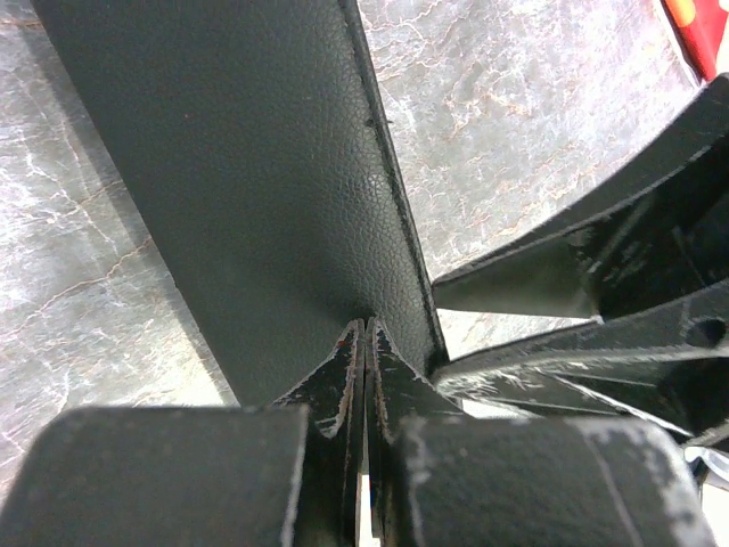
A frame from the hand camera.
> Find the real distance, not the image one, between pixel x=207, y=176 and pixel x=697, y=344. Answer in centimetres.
Roughly 14.3 cm in a straight line.
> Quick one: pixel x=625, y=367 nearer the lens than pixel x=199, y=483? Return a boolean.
false
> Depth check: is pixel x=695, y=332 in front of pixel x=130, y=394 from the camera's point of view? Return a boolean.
true
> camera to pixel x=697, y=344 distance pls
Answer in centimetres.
Around 11.2 cm.
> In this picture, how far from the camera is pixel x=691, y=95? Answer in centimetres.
It's about 47.5 cm away.
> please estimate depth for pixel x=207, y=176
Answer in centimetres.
Depth: 13.5 cm.
